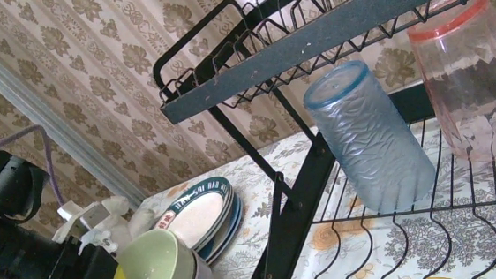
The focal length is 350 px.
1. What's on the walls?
Patterned wallpaper in beige and brown.
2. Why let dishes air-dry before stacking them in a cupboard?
Trapped moisture can cause musty smells and let germs or mould grow.
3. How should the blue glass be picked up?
Grip it gently around its sides and lift it clear of the rack wires, as it may be breakable.
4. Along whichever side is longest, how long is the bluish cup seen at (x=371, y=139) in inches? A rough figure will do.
6 inches
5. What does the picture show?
A tilted view of a black wire dish rack holding a blue and a pink glass, with stacked plates and a green bowl nearby against patterned walls.
